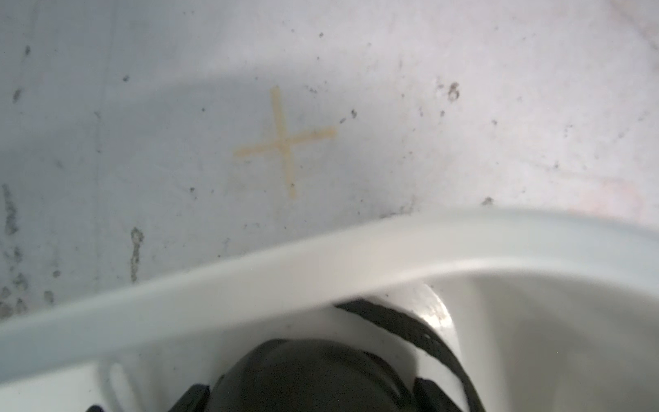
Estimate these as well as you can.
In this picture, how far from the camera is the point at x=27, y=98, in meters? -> 0.08 m.
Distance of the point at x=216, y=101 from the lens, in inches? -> 3 in.
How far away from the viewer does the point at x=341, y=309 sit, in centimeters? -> 9 cm.
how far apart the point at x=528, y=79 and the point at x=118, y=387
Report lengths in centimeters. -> 17 cm.
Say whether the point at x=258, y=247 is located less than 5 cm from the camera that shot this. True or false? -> False.
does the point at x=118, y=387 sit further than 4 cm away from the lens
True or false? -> True.
